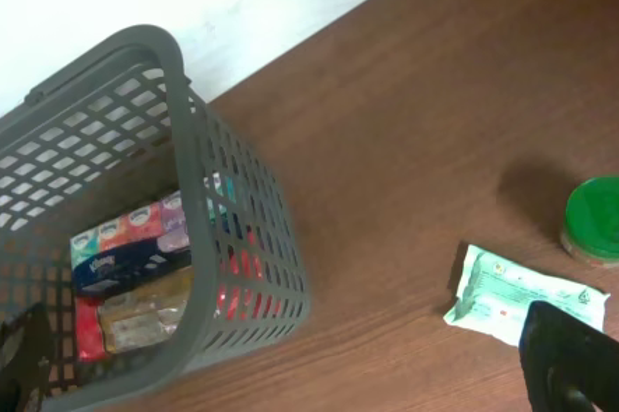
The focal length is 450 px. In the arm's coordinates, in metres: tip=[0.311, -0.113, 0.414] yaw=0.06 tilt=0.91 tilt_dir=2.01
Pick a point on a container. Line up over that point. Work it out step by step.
Container: at (612, 211)
Where the gripper would land: (474, 341)
Error right in the picture ≈ 0.127 m
Error up in the picture ≈ 0.099 m
Picture right, in the arm's axes = (cos(yaw), sin(yaw)) = (cos(0.06), sin(0.06)) = (0.998, 0.060)
Picture up, in the arm's axes = (-sin(yaw), cos(yaw)) = (-0.060, 0.998)
Move = error right · picture right + error up · picture up = 0.127 · (0.998, 0.060) + 0.099 · (-0.060, 0.998) = (0.121, 0.106) m
Target = tip + move = (0.311, -0.113) + (0.121, 0.106) = (0.432, -0.007) m
Distance to move = √(0.121² + 0.106²) = 0.161 m
Lined up before the move (within 0.02 m)? 0.161 ≥ 0.02, so no
